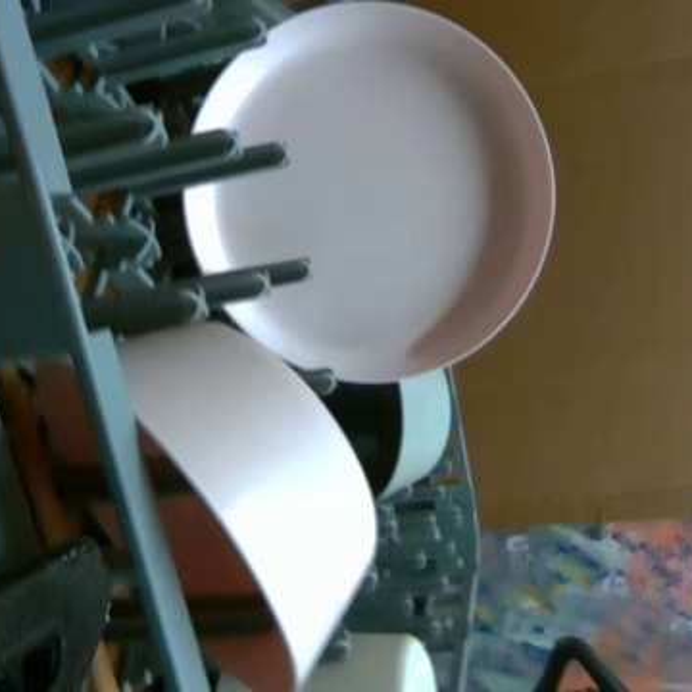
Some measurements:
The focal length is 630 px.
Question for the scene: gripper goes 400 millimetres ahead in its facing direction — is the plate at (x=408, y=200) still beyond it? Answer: no
